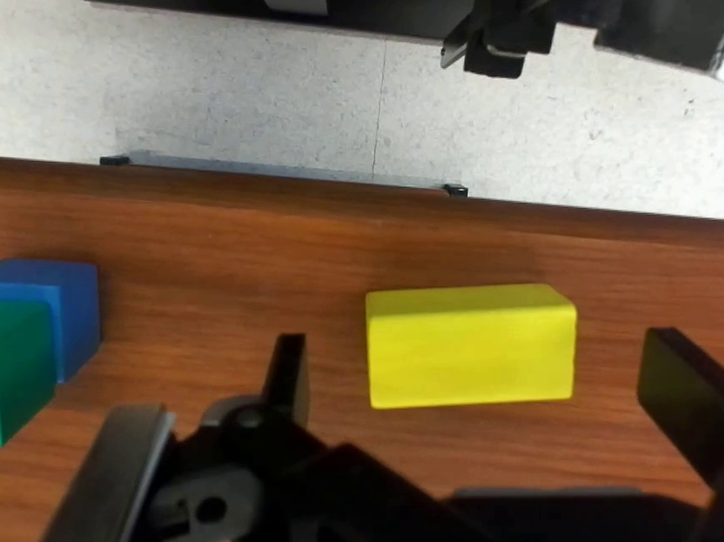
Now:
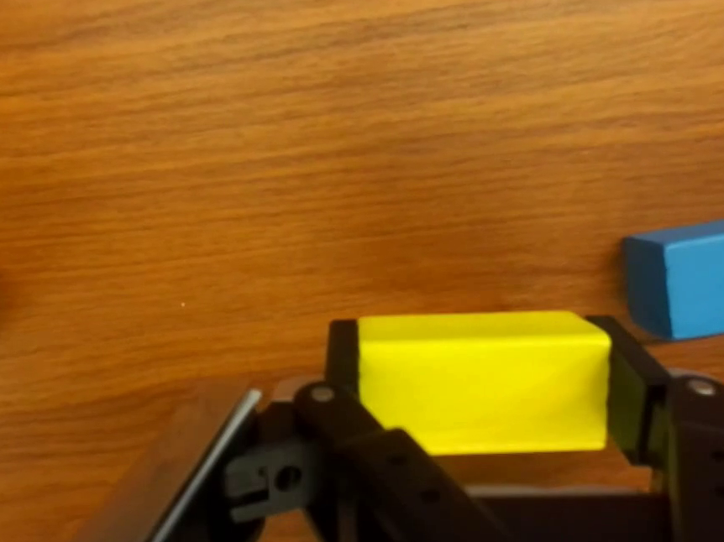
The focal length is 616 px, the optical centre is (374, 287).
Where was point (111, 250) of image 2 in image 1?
out of view
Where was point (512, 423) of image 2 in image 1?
out of view
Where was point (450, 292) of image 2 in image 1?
out of view
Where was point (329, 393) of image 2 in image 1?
on the gripper
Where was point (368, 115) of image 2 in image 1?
out of view
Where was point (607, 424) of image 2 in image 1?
on the gripper
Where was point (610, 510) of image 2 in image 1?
on the gripper
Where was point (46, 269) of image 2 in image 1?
out of view
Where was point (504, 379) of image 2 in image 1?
out of view
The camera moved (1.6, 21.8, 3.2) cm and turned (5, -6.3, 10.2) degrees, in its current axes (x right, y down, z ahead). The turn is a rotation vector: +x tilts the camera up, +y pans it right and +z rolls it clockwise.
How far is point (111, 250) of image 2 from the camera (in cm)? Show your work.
Match in image 1: out of view, so can't triangulate
Estimated depth ≈ 20.4 cm
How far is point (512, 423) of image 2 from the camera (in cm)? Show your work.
Match in image 1: out of view, so can't triangulate
Estimated depth ≈ 14.8 cm
